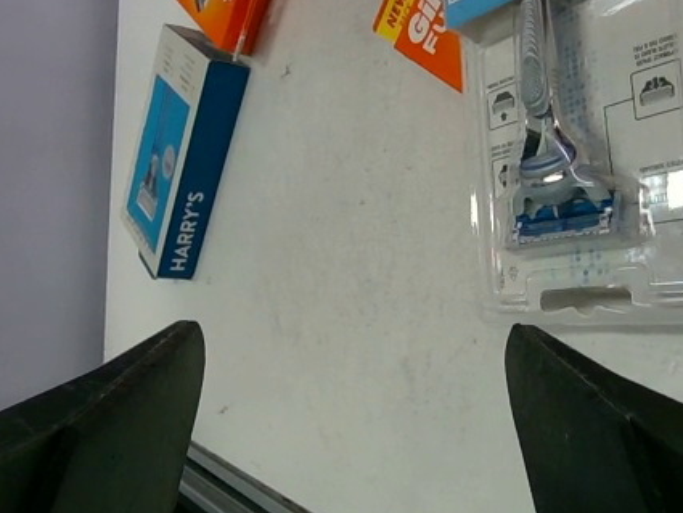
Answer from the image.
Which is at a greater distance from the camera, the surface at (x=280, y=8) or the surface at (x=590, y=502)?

The surface at (x=280, y=8), I'd say.

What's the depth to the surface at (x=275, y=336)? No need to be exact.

I'd say 44 centimetres.

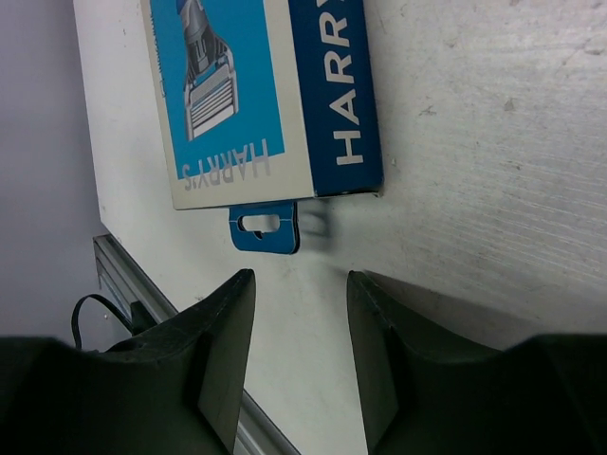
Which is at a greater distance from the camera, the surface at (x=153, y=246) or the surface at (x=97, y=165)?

The surface at (x=97, y=165), I'd say.

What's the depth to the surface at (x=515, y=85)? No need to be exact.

I'd say 9 centimetres.

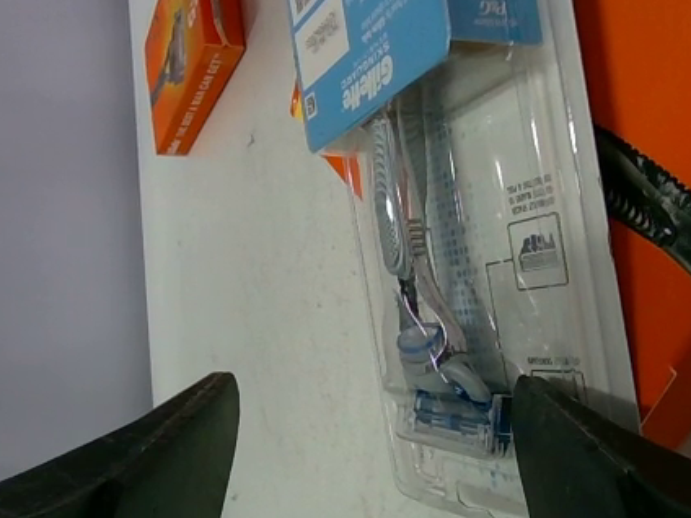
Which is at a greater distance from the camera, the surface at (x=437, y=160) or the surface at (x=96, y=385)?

The surface at (x=96, y=385), I'd say.

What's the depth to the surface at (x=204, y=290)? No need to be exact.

I'd say 53 centimetres.

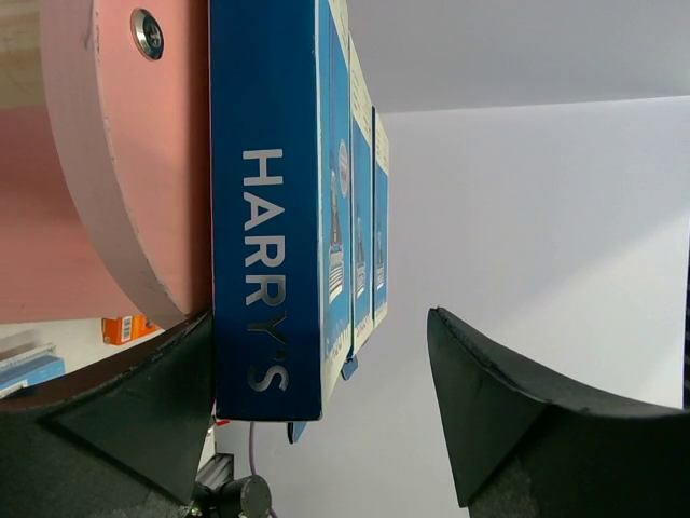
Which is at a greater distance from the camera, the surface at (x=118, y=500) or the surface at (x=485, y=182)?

The surface at (x=485, y=182), I'd say.

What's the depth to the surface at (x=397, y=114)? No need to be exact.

I'd say 85 centimetres.

